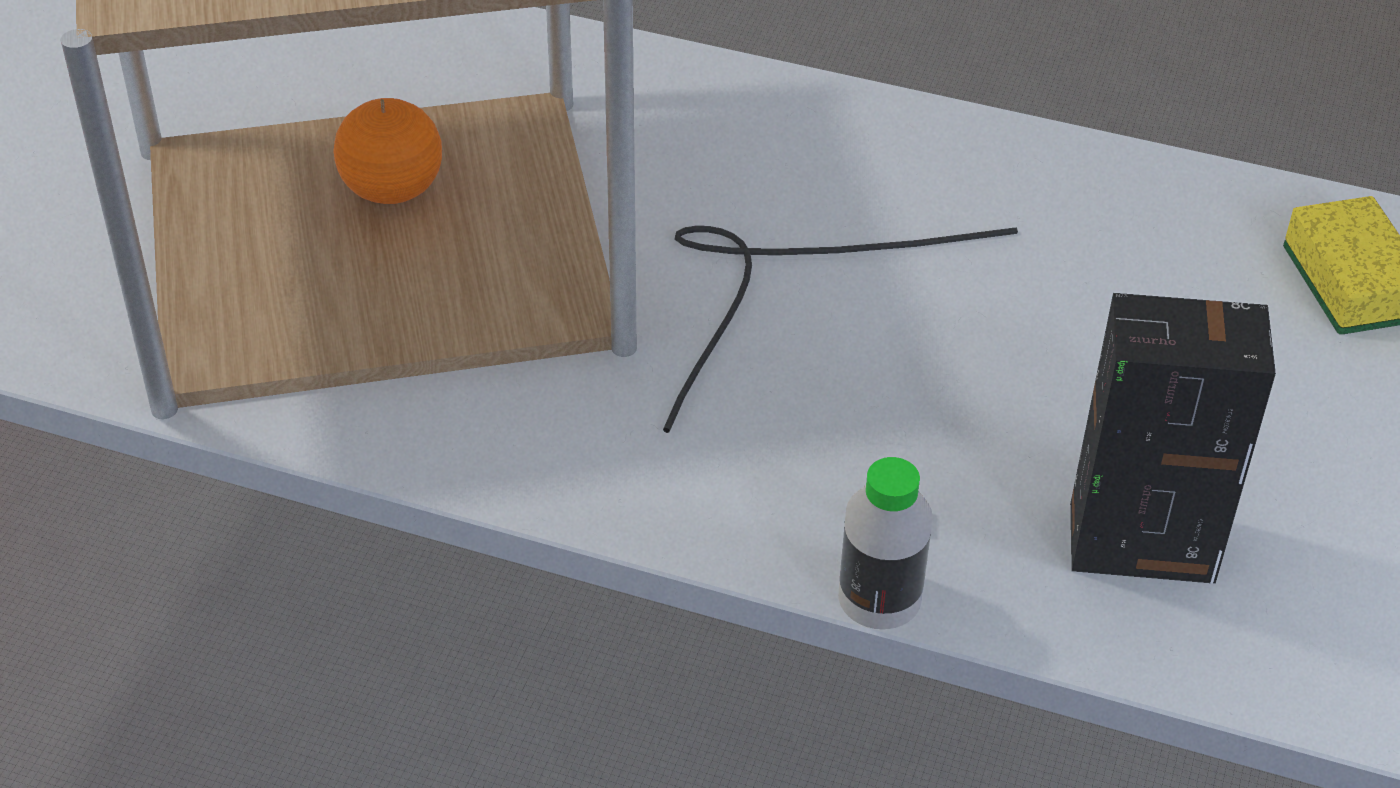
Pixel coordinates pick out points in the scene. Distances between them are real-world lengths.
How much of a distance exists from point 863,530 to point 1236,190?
49.9cm

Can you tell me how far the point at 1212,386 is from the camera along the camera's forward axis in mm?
1202

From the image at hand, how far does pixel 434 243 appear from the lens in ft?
4.95

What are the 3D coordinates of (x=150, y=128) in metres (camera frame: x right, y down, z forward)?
(-0.395, -0.191, 1.567)

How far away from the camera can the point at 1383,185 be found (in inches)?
110.66

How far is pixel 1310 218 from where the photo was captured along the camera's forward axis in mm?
1501

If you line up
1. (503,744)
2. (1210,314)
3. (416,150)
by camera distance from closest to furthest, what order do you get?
(1210,314)
(416,150)
(503,744)

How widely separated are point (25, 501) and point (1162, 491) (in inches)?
60.13

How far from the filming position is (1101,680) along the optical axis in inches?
49.99

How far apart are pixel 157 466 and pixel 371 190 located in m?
1.04

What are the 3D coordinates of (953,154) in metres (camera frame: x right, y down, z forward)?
(0.186, -0.176, 1.602)

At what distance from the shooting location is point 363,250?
150.2 cm

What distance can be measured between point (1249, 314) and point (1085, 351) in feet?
0.80

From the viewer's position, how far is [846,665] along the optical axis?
2264 millimetres

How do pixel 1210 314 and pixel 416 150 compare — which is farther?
pixel 416 150

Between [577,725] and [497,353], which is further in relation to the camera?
[577,725]

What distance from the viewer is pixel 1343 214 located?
150.5 centimetres
